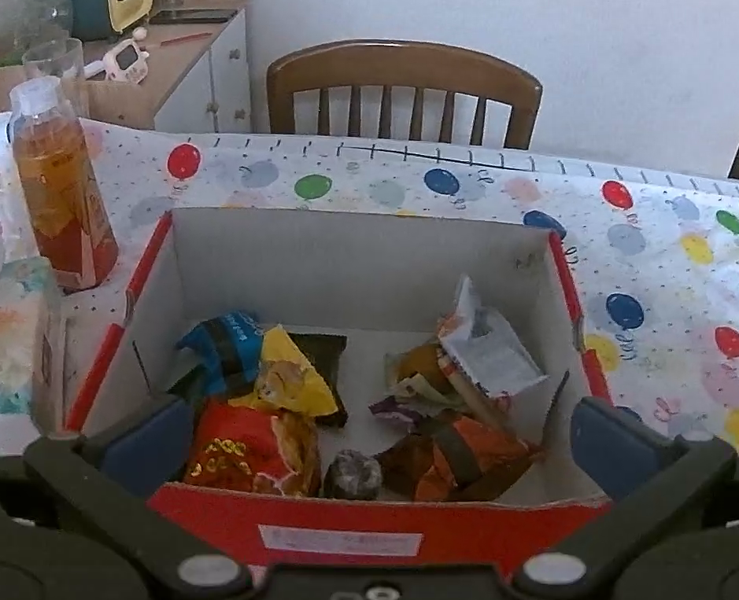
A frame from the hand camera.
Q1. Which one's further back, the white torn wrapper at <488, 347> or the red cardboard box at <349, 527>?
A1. the white torn wrapper

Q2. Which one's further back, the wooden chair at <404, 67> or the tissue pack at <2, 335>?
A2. the wooden chair

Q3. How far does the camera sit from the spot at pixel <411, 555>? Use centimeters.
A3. It's about 29 cm away.

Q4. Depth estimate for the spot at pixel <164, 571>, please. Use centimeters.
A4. Its depth is about 6 cm.

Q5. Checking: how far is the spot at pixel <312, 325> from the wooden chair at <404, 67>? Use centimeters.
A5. Just about 59 cm.

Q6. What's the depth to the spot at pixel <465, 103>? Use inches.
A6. Its depth is about 37 in.

